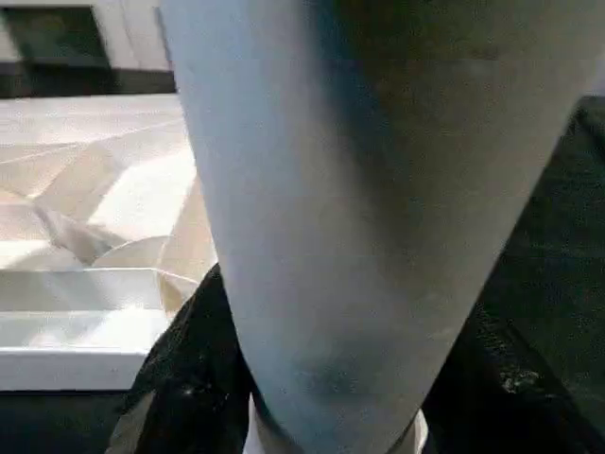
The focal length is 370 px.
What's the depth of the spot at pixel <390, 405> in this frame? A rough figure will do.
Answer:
3 inches.
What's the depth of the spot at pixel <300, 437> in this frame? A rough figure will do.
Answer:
3 inches.
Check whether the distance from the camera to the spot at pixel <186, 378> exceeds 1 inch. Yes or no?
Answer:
Yes.
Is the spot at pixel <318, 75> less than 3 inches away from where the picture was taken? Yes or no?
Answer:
Yes.
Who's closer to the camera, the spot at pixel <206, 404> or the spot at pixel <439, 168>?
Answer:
The spot at pixel <439, 168>.
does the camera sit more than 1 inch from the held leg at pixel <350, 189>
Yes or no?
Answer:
Yes.
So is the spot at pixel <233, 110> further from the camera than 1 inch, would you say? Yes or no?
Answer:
Yes.
